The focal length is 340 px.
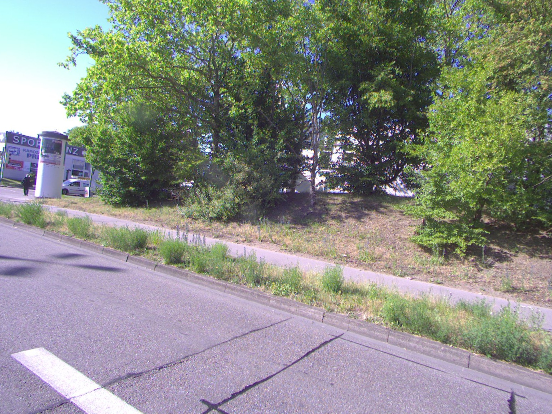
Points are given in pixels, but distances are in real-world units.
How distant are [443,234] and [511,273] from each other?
6.36 feet

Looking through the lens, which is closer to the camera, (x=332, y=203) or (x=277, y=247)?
(x=277, y=247)

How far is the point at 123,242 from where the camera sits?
831cm

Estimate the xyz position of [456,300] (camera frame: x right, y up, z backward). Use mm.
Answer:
(3595, -1787, -6587)

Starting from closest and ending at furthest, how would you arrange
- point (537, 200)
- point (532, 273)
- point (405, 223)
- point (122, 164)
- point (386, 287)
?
point (386, 287) → point (532, 273) → point (537, 200) → point (405, 223) → point (122, 164)

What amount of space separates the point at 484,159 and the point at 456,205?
1878 mm

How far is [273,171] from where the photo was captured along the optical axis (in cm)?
1535

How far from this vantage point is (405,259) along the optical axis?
9519 millimetres

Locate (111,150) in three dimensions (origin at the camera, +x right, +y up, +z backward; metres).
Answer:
(-7.91, 2.59, -16.79)

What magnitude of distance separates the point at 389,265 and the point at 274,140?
35.3 feet

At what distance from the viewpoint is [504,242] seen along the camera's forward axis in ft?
32.0

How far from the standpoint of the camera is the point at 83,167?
55.5 m

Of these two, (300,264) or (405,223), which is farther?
(405,223)

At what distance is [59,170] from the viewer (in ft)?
71.6

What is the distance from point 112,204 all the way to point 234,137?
6.96 m

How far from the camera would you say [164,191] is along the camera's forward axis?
57.2ft

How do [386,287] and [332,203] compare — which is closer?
[386,287]

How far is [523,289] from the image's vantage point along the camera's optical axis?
296 inches

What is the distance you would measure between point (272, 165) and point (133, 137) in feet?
22.4

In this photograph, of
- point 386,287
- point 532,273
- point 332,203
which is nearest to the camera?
point 386,287

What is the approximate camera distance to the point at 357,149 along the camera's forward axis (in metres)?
15.0

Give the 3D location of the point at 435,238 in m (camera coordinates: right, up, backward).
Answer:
(4.68, -0.90, -9.79)

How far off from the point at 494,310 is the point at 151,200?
1617 centimetres
